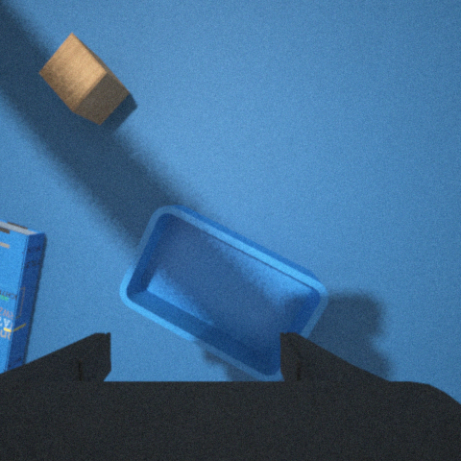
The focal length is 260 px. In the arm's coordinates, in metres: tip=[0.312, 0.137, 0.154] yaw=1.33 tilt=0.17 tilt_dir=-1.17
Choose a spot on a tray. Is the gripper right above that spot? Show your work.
Tray: at (221, 290)
Spot straight below the gripper: (227, 270)
Error right in the image ≈ -0.006 m
Error up in the image ≈ -0.018 m
Image right, in the arm's axes = (cos(yaw), sin(yaw)) = (cos(1.33), sin(1.33)) = (0.238, 0.971)
Image up, in the arm's axes = (-sin(yaw), cos(yaw)) = (-0.971, 0.238)
Move = error right × image right + error up × image up = -0.006 × (0.238, 0.971) + (-0.018) × (-0.971, 0.238) = (0.016, -0.010) m
Goal = tip + move = (0.312, 0.137) + (0.016, -0.010) = (0.328, 0.127) m
Distance to move = √(0.016² + (-0.010)²) = 0.019 m
Lined up (within 0.02 m)? 0.019 < 0.02, so yes
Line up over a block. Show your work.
Block: at (84, 81)
Spot straight below the gripper: (227, 270)
Error right in the image ≈ -0.101 m
Error up in the image ≈ 0.145 m
Image right, in the arm's axes = (cos(yaw), sin(yaw)) = (cos(1.33), sin(1.33)) = (0.238, 0.971)
Image up, in the arm's axes = (-sin(yaw), cos(yaw)) = (-0.971, 0.238)
Move = error right × image right + error up × image up = -0.101 × (0.238, 0.971) + 0.145 × (-0.971, 0.238) = (-0.165, -0.064) m
Goal = tip + move = (0.312, 0.137) + (-0.165, -0.064) = (0.147, 0.073) m
Distance to move = √((-0.165)² + (-0.064)²) = 0.177 m
Lined up before moving (within 0.02 m)? 0.177 ≥ 0.02, so no
